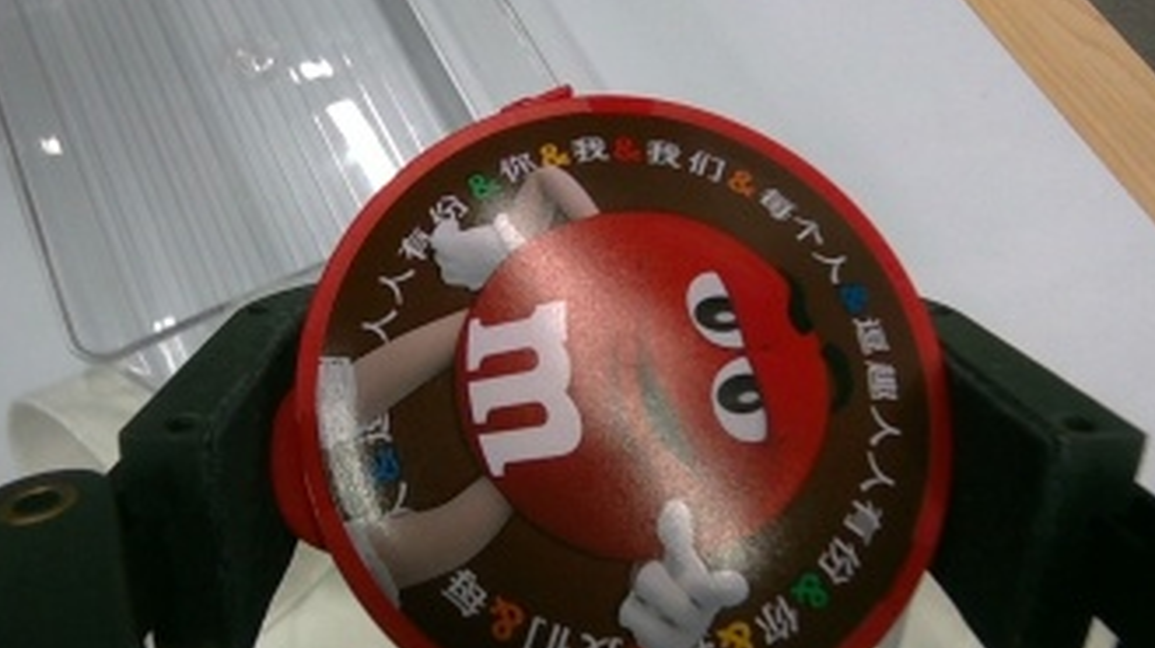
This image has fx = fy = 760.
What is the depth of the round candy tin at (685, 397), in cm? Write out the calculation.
Physical size ~ 6.8 cm
Edges: (292, 397), (943, 397)
Size in pixels = 943 - 292 = 651 px
Distance from the camera = focal length * physical size / size in pixels = 760 * 6.8 / 651 = 7.9 cm
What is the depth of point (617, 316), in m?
0.082
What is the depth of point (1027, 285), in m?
0.321
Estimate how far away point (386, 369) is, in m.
0.079
